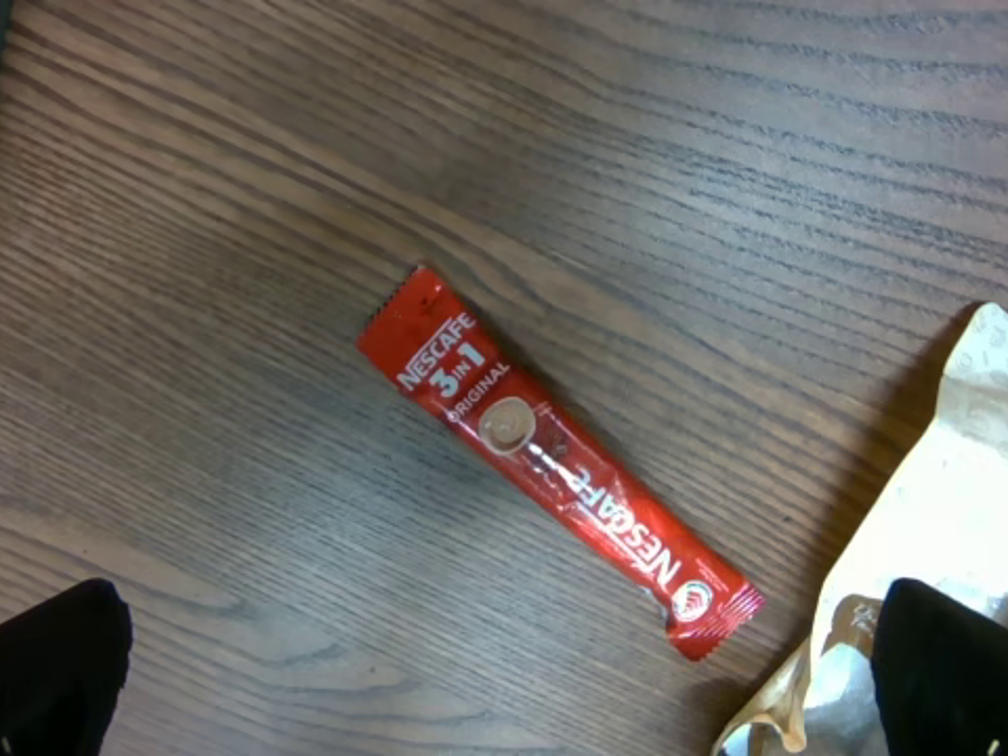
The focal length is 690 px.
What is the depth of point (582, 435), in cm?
21.4
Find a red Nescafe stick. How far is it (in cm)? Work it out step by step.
Location: (561, 481)
Endpoints: (386, 301), (727, 637)
Size in pixels = √((727 − 386)² + (637 − 301)²) = 479 px
Real size ≈ 15.6 cm
Depth = focal length × real size / size in pixels = 690 × 15.6 / 479 = 22.5 cm
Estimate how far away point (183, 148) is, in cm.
20.7
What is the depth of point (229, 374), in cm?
22.6
